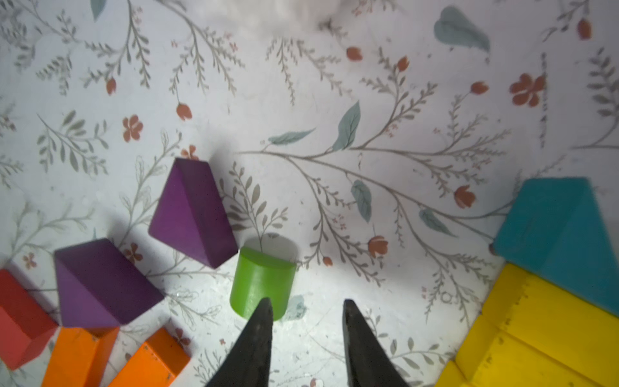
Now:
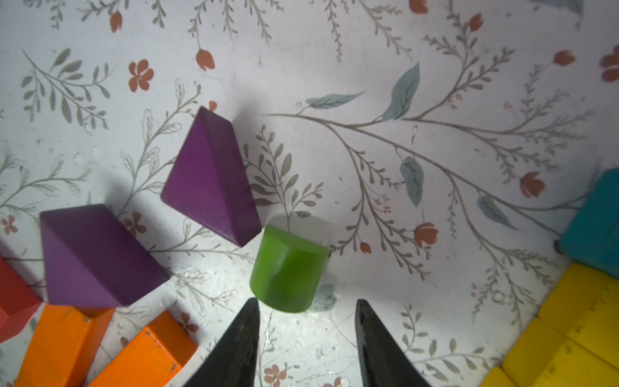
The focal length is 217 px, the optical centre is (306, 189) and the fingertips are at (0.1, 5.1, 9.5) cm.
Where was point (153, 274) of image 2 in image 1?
[150, 296]
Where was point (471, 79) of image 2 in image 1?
[404, 111]
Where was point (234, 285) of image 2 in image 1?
[218, 301]
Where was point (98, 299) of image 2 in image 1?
[103, 320]
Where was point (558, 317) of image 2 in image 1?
[494, 312]
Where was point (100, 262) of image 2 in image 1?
[104, 289]
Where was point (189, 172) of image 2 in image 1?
[169, 209]
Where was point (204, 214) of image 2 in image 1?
[183, 244]
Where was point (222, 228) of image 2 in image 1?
[198, 254]
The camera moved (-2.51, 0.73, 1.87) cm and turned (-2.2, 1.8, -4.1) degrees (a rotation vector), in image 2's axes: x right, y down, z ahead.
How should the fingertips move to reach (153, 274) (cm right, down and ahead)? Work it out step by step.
In image 1: (150, 296)
Lens distortion: small
Corrected for the turn = (150, 296) rotated by (2.2, -1.8, 4.1) degrees = (135, 277)
Disparity in x = 135 − 153 = -18 px
Pixels from centre = 135 − 306 = -171 px
Depth = (focal length × move right − pixels from centre × move ahead) / disparity = (217 × (-2.51) − (-171) × 1.87) / (-18) = (-544.67 − (-319.77)) / (-18) = -224.9 / (-18) = 12.5 cm
Right of the camera ≈ -8.9 cm
Down from the camera ≈ 4.6 cm
From the fingertips = (right, down, depth) − fingertips = (-8.9, 4.6, 12.5) − (0.1, 5.1, 9.5) = (-9.0, -0.5, 3.0) cm
Would closing now pinch that exact spot? no
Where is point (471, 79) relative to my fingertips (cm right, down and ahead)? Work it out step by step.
In image 1: (404, 111)
Lens distortion: small
Corrected for the turn = (404, 111) rotated by (2.2, -1.8, 4.1) degrees = (403, 110)
Disparity in x = 403 − 471 = -68 px
Pixels from centre = 403 − 306 = 97 px
Depth = (focal length × move right − pixels from centre × move ahead) / disparity = (217 × (-2.51) − 97 × 1.87) / (-68) = (-544.67 − 181.39) / (-68) = -726.06 / (-68) = 10.7 cm
Right of the camera ≈ 8.2 cm
Down from the camera ≈ -5.1 cm
From the fingertips = (right, down, depth) − fingertips = (8.2, -5.1, 10.7) − (0.1, 5.1, 9.5) = (8.1, -10.2, 1.2) cm
Would closing now pinch that exact spot? no
